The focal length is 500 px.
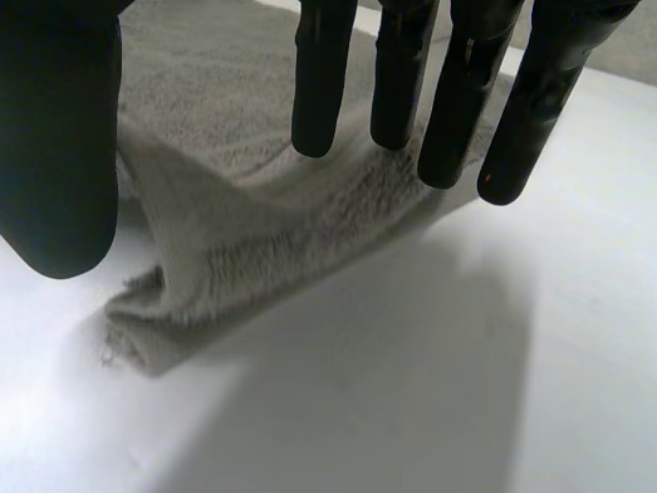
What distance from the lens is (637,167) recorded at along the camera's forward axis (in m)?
0.428

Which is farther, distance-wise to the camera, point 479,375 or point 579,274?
point 579,274

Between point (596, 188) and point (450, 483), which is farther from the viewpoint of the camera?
point (596, 188)

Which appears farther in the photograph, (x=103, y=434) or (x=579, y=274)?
(x=579, y=274)

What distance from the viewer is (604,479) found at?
219 mm

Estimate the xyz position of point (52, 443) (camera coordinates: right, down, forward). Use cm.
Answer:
(-11.6, 8.3, 20.2)

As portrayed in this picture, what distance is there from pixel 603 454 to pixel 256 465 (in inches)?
6.30

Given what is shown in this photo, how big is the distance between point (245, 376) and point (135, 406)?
5.1 cm

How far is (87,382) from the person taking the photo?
222 millimetres

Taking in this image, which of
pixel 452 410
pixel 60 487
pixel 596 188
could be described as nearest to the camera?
pixel 60 487

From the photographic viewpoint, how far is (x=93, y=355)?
0.232 metres

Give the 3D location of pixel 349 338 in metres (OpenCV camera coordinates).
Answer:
(0.011, 0.048, 0.258)

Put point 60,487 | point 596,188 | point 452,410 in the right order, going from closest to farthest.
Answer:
point 60,487 < point 452,410 < point 596,188

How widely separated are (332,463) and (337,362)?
0.165 feet

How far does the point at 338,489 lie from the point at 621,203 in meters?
0.315

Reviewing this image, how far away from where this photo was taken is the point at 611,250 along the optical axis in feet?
1.116

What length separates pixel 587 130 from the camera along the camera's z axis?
0.470 meters

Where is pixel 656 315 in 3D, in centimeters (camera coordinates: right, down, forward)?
(19.9, 4.2, 30.1)

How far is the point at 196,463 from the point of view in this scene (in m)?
0.204

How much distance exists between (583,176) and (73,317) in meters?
0.383

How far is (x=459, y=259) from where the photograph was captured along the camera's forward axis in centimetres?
31.2

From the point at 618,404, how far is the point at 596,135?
0.298 meters

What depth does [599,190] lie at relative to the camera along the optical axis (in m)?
0.394
